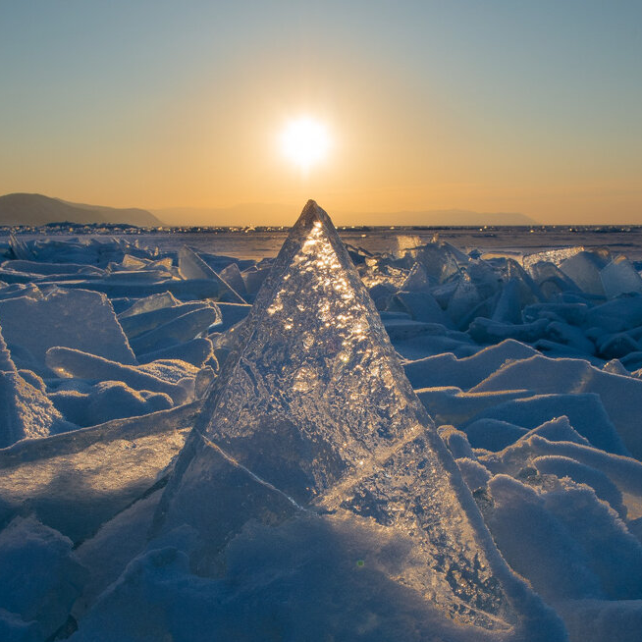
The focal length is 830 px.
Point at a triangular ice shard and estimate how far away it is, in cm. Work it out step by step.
Pixel: (329, 435)
Opposite edges: (247, 318), (477, 625)
Size in pixels = sqrt((477 - 247)^2 + (625 - 318)^2) = 384 px
Real size: about 65.0 cm
Depth = focal length * real size / size in pixels = 830 * 65.0 / 384 = 140.5 cm
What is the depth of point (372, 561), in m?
1.31
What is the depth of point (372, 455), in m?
1.37
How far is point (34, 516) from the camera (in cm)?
148.8
